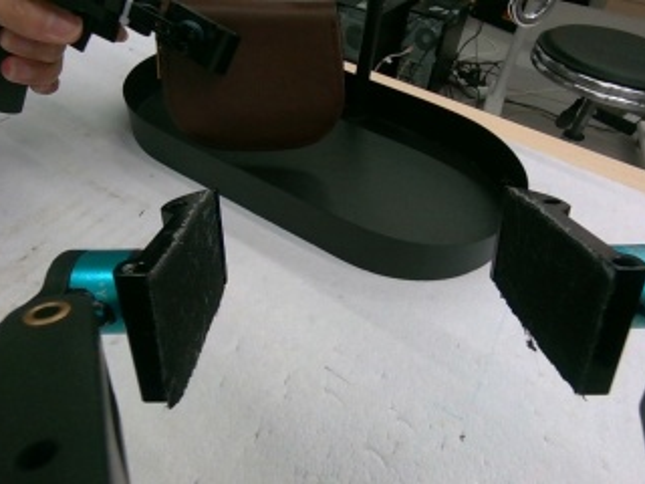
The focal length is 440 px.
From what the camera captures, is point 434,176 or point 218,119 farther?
point 434,176

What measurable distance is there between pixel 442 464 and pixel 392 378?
0.136 feet

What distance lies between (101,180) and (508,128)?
35.0cm

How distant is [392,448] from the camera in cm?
17.9

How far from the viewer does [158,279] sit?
0.078m

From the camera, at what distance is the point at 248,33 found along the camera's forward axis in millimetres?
242

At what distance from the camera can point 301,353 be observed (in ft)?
0.680

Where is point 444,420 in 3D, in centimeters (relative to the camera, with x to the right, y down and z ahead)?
(5.4, 7.8, 19.1)

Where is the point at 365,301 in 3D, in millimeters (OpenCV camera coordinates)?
(23, 32, 234)

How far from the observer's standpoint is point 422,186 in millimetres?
306

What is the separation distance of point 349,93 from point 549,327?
0.298 metres

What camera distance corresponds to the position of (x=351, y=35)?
150.2cm

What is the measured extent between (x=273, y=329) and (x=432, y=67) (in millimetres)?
1605

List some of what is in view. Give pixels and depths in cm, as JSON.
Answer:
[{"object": "tray", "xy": [422, 202], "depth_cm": 29.5}]

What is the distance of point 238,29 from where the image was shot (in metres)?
0.241

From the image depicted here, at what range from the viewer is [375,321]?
0.225 m

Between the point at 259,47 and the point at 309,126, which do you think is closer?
the point at 259,47

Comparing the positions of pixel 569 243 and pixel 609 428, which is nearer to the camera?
pixel 569 243
